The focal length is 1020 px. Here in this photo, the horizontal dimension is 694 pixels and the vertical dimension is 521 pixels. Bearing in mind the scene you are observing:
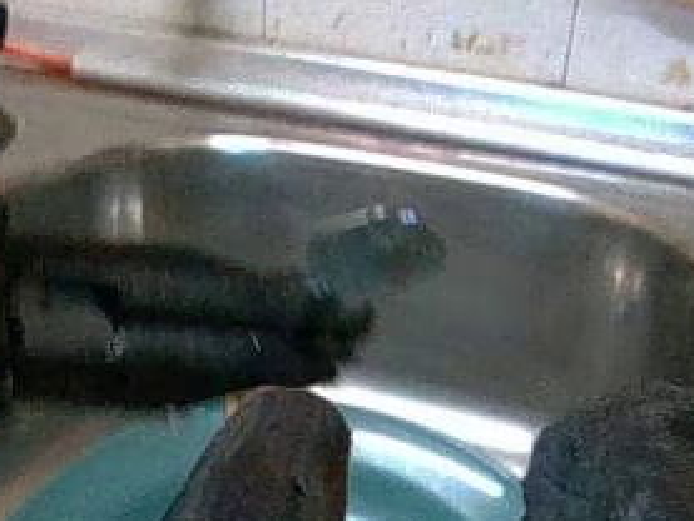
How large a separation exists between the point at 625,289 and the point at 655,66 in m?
0.147

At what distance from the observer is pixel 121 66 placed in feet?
2.068

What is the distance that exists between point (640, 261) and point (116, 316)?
31.9cm

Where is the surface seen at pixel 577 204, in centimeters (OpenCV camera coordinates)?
(11.2, -2.7, 48.9)

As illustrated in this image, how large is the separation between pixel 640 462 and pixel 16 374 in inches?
5.33

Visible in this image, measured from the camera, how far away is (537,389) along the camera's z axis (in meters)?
0.511

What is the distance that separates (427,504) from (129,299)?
250 millimetres

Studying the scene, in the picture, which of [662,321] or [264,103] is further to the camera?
[264,103]

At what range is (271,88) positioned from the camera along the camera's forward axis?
60.0cm

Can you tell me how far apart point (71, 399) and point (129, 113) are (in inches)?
16.22

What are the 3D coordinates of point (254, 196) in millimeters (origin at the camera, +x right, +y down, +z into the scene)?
(-50, -34, 551)

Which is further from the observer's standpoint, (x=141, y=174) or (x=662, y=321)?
(x=141, y=174)

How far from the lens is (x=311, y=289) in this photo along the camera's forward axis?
0.221m

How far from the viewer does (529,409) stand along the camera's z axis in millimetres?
513

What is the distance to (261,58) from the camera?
24.36 inches

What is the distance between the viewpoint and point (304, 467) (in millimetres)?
86

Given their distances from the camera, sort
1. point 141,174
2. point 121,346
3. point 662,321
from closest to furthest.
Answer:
point 121,346 < point 662,321 < point 141,174

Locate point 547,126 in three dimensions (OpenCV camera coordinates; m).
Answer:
(0.109, -0.072, 0.551)

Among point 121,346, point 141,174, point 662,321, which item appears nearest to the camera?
point 121,346

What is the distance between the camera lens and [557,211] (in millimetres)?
493

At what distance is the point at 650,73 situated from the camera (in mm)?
550

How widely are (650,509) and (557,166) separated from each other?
18.30 inches
